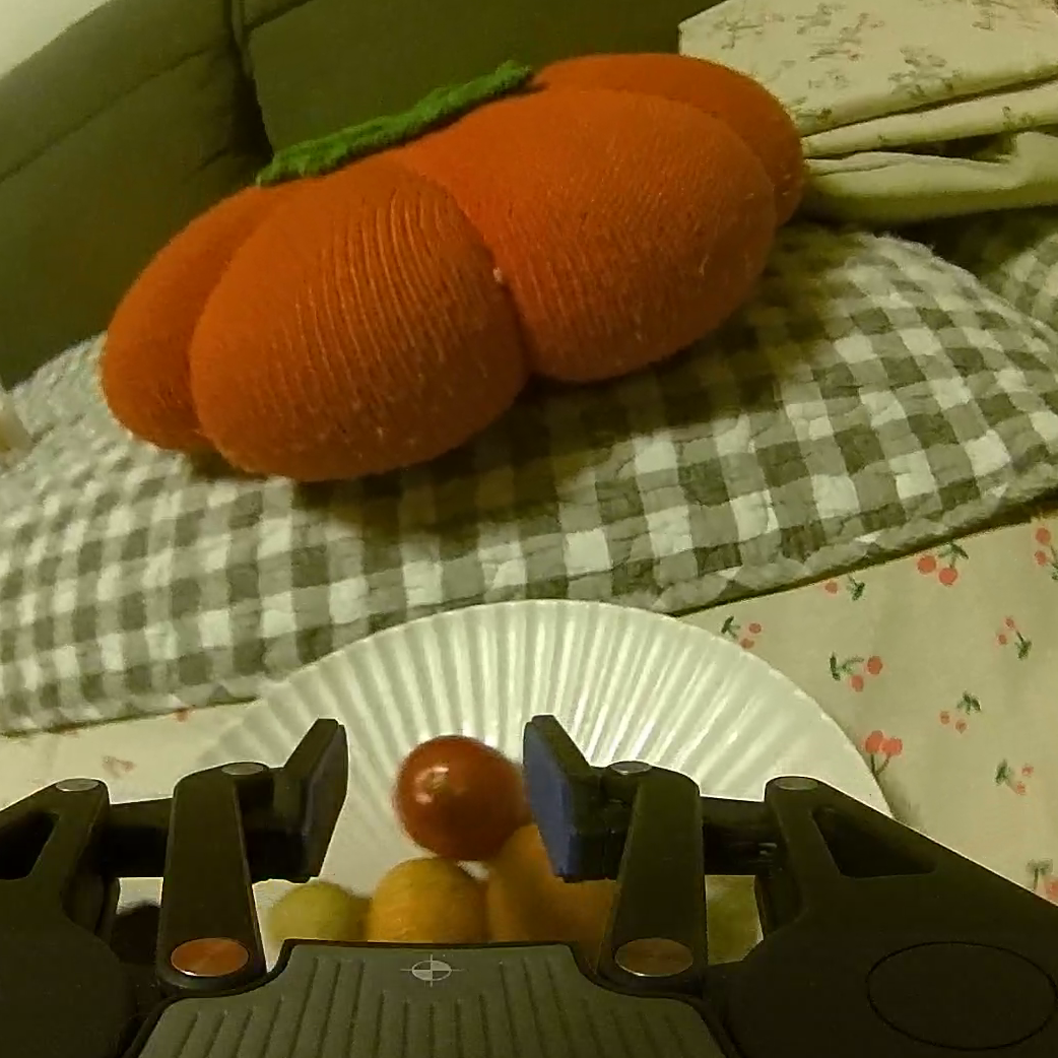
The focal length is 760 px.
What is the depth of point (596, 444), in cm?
28.6
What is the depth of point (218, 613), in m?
0.314
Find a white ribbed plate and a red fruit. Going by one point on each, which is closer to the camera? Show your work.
White ribbed plate: at (638, 683), depth ≈ 21.2 cm
Red fruit: at (458, 793), depth ≈ 19.1 cm
Compare the depths: 19.1 < 21.2
Closer: red fruit
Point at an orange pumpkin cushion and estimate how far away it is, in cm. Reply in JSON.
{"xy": [339, 326], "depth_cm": 25.0}
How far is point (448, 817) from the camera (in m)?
0.190
